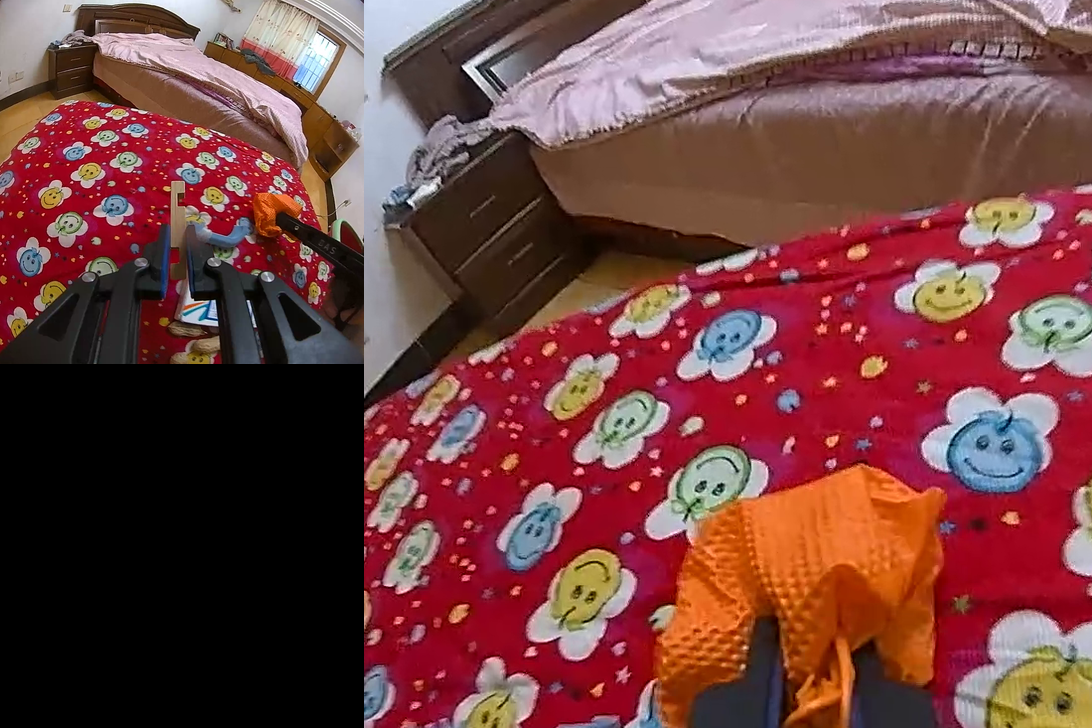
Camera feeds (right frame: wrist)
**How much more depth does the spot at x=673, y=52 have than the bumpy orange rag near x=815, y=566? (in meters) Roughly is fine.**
About 1.3 m

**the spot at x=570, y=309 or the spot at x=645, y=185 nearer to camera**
The spot at x=645, y=185

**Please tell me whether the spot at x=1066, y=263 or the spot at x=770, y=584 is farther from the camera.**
The spot at x=1066, y=263

